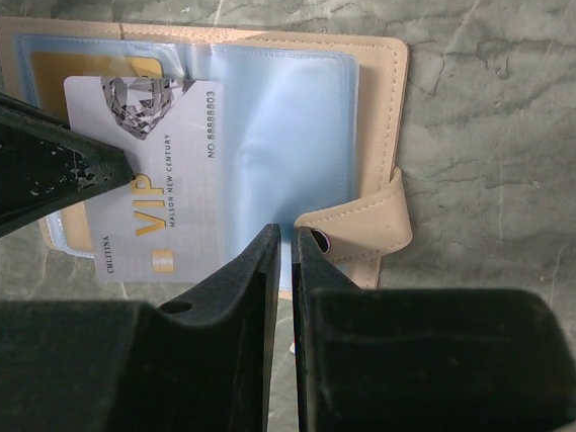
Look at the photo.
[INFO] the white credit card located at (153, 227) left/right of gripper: left
